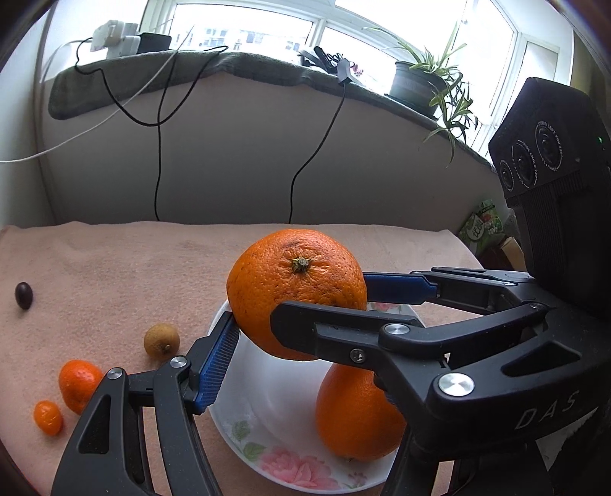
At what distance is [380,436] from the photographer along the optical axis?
0.089m

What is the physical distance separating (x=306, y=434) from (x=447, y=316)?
0.221 metres

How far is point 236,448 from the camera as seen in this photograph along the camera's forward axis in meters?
0.087

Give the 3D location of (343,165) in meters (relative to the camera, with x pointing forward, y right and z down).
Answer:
(0.407, 0.077, -0.162)

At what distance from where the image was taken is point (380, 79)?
93.5 cm

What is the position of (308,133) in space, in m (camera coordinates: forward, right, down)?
(0.344, 0.012, -0.194)

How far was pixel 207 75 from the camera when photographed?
0.753 ft

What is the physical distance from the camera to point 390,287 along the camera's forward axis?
133 millimetres

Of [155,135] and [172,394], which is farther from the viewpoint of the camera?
[155,135]

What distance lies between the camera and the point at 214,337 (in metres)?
0.090

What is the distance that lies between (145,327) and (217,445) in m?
0.101

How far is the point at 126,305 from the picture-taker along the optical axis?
0.151m

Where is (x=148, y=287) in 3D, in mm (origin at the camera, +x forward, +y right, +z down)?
(169, -130, 29)

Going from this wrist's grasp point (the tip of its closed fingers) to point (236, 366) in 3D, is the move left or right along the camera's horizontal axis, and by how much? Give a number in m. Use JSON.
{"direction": "left", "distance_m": 0.041}

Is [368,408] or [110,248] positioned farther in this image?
[110,248]

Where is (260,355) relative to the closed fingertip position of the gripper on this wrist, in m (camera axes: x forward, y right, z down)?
(0.022, -0.028, 0.037)

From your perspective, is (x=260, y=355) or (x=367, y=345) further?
(x=260, y=355)

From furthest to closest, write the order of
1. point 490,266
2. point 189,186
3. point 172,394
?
1. point 490,266
2. point 189,186
3. point 172,394

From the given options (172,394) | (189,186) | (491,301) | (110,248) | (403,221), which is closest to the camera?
(172,394)

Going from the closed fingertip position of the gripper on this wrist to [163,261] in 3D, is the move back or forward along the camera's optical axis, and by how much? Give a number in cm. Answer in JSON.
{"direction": "forward", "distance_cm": 6.2}

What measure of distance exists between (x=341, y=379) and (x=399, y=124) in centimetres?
44.6

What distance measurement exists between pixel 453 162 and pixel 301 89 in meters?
0.439

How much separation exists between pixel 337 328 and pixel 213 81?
337mm

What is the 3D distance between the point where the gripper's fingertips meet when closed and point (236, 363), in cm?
5.4

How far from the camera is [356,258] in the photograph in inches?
10.82

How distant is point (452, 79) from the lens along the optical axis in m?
0.330

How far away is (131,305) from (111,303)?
2.1 centimetres
